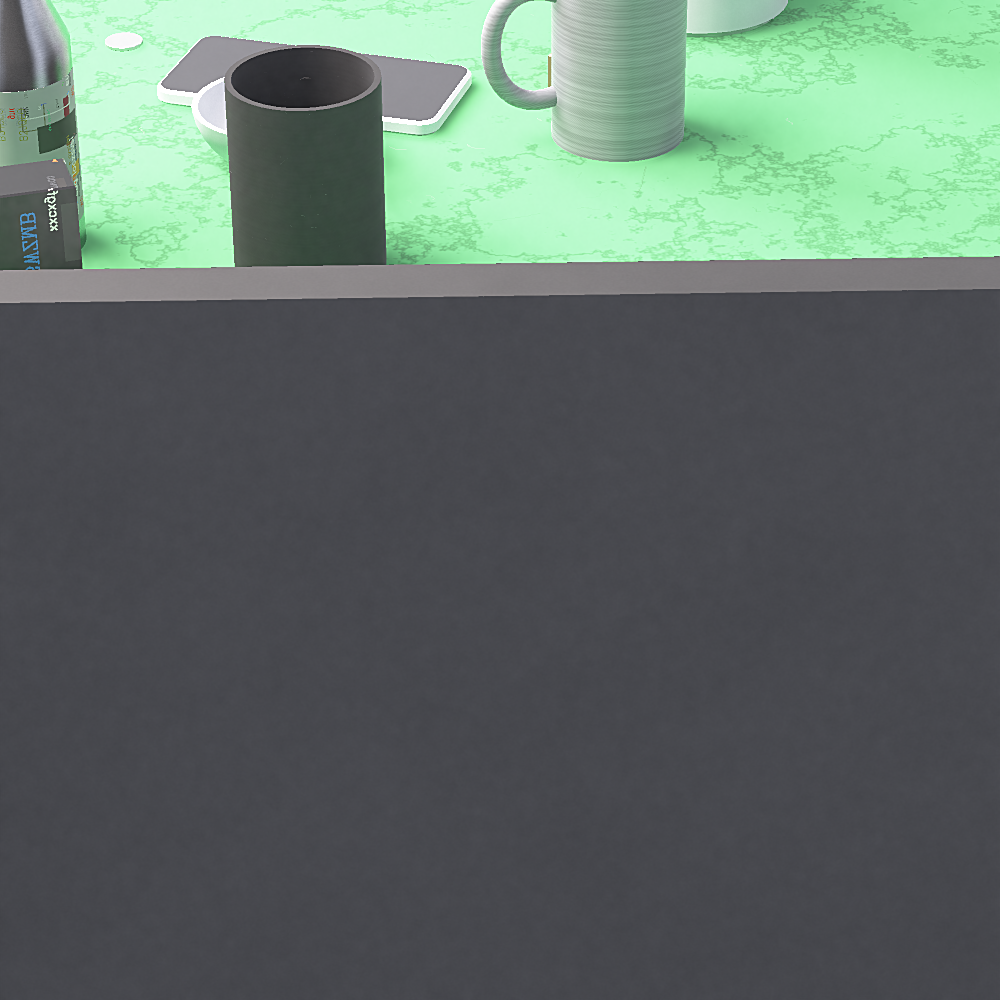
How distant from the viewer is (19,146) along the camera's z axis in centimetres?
150.2

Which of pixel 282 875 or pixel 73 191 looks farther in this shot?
pixel 73 191

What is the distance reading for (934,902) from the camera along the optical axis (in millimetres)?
1067

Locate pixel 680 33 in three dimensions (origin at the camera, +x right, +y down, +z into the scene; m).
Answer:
(0.088, -0.227, 1.607)

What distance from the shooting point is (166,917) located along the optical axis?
3.493ft

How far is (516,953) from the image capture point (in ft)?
3.528

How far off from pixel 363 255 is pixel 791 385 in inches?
22.06

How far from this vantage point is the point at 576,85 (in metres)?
1.611

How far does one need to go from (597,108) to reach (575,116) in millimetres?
14

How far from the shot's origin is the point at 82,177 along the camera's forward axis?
1.614 meters

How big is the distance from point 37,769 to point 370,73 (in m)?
0.542

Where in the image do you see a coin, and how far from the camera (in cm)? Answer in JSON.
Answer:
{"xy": [123, 41], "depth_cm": 174.6}

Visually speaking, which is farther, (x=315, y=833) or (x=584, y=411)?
(x=315, y=833)

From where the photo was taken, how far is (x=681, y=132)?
5.383ft

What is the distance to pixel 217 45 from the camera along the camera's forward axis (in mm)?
1725

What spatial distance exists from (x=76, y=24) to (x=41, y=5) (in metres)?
0.287

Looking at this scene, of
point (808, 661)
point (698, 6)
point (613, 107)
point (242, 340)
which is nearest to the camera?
point (242, 340)

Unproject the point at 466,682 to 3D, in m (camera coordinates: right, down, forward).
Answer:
(-0.010, 0.056, 1.018)
